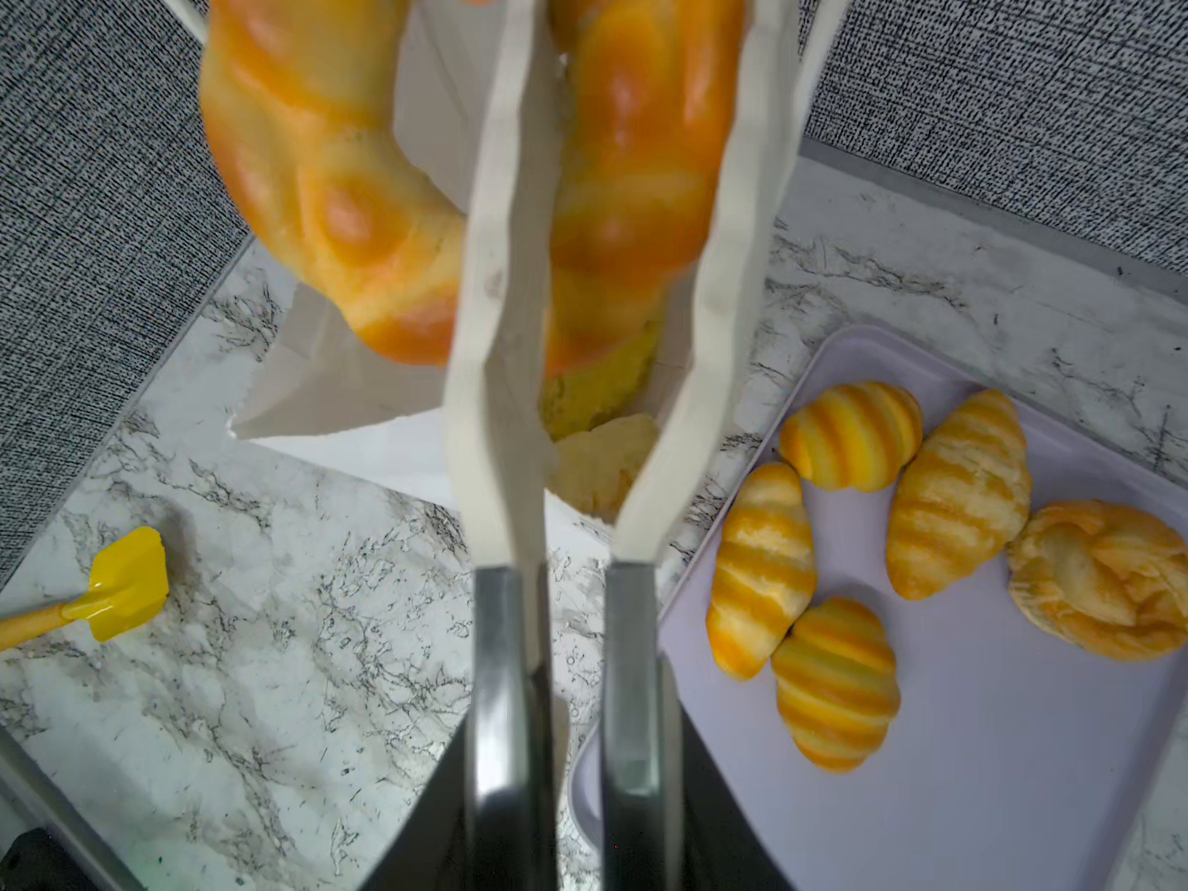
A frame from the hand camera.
The span of the croissant seen at (x=965, y=487) along its longest direction is 11.4 cm.
The lilac tray seen at (x=999, y=793) lies at roughly 29.4 cm from the camera.
The distance from the camera to the croissant seen at (x=965, y=487) is 29.5 cm.
